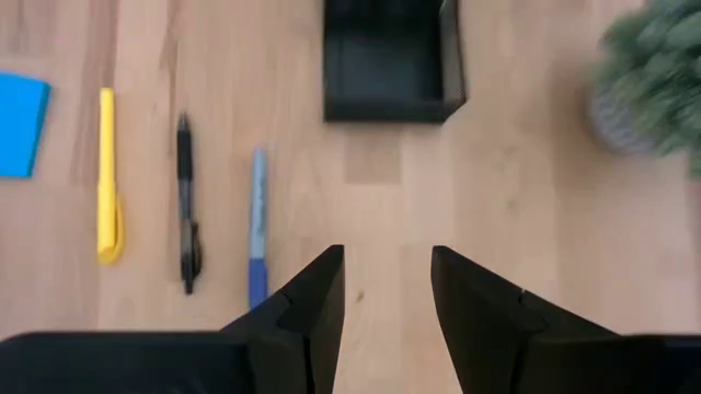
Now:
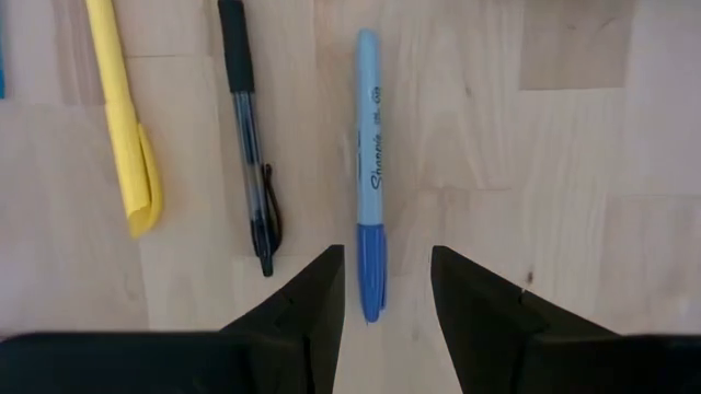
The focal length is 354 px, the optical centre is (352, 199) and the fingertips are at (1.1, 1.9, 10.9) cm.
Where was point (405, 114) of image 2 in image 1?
[281, 195]
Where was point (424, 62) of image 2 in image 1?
[291, 166]
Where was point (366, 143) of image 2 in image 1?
[255, 210]
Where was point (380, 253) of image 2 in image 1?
[261, 277]
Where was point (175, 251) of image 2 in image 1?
[126, 278]
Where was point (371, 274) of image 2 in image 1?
[256, 291]
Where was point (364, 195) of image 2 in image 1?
[253, 240]
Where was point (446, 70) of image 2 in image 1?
[304, 171]
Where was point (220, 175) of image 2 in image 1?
[164, 229]
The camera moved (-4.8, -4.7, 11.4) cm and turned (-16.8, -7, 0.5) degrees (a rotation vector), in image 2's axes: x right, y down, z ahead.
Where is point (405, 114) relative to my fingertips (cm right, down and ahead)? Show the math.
Match in image 1: (281, 195)
Lens distortion: small
With the camera's turn undone = (281, 195) rotated by (16.8, 7, -0.5) degrees = (323, 89)
Disparity in x = 323 - 405 = -82 px
Pixels from centre = 323 - 352 = -29 px
Depth = (focal length · move right - pixels from centre · move ahead) / disparity = (354 · (-4.8) - (-29) · 11.4) / (-82) = (-1699.2 - (-330.6)) / (-82) = -1368.6 / (-82) = 16.7 cm
Right of the camera = (x - centre x) · depth / focal length = (405 - 352) · 16.7 / 354 = 2.5 cm
Down from the camera = (y - centre y) · depth / focal length = (114 - 199) · 16.7 / 354 = -4.0 cm
From the fingertips = (right, down, depth) - fingertips = (2.5, -4.0, 16.7) - (1.1, 1.9, 10.9) = (1.4, -5.9, 5.8) cm
Would the fingertips close on that exact spot? no
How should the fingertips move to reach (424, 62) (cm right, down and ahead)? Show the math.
Match in image 1: (291, 166)
Lens distortion: small
With the camera's turn undone = (291, 166) rotated by (16.8, 7, -0.5) degrees = (332, 57)
Disparity in x = 332 - 424 = -92 px
Pixels from centre = 332 - 352 = -20 px
Depth = (focal length · move right - pixels from centre · move ahead) / disparity = (354 · (-4.8) - (-20) · 11.4) / (-92) = (-1699.2 - (-228)) / (-92) = -1471.2 / (-92) = 16.0 cm
Right of the camera = (x - centre x) · depth / focal length = (424 - 352) · 16.0 / 354 = 3.3 cm
Down from the camera = (y - centre y) · depth / focal length = (62 - 199) · 16.0 / 354 = -6.2 cm
From the fingertips = (right, down, depth) - fingertips = (3.3, -6.2, 16.0) - (1.1, 1.9, 10.9) = (2.2, -8.1, 5.1) cm
Would the fingertips close on that exact spot? no
